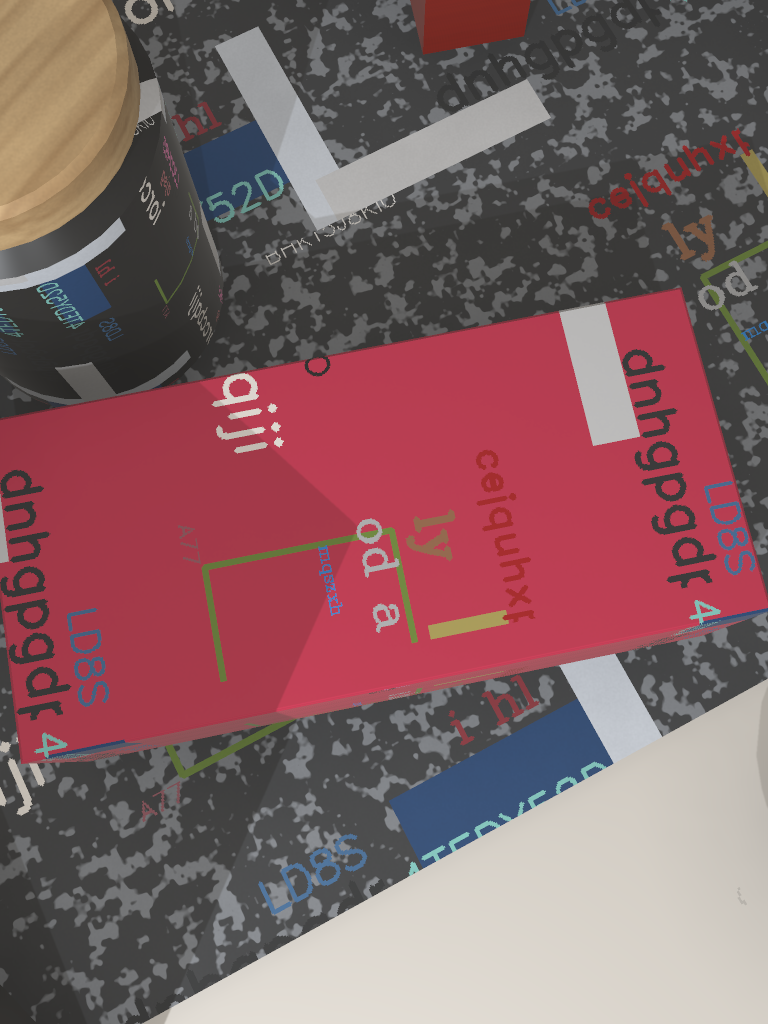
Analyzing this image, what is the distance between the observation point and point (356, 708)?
0.316 m

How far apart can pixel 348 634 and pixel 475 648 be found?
0.031m

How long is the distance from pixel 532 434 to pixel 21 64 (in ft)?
0.468

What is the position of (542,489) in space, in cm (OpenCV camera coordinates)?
(3.9, -0.6, 26.6)

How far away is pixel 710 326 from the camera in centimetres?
34.1

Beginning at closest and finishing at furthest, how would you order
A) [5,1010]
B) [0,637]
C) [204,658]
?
[204,658], [5,1010], [0,637]

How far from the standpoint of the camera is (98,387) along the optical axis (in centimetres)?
31.0

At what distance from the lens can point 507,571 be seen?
262mm

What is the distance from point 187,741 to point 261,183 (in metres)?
0.180

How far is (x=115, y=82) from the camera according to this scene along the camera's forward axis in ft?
0.742

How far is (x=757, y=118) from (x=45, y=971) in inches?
13.51

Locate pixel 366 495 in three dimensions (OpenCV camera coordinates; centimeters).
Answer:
(-0.4, -0.4, 26.6)

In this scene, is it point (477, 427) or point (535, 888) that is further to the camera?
point (535, 888)

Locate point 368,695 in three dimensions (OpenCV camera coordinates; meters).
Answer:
(-0.004, 0.046, 0.268)

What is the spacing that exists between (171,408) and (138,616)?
53 millimetres

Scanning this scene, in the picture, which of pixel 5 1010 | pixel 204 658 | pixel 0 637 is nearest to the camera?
pixel 204 658

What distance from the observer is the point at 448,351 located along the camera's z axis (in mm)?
274

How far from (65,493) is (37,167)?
0.264ft

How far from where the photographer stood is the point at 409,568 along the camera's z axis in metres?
0.262

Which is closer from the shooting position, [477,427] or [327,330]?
[477,427]

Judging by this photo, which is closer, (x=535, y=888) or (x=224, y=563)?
(x=224, y=563)

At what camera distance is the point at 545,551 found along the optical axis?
0.862 ft

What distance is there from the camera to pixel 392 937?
305 millimetres
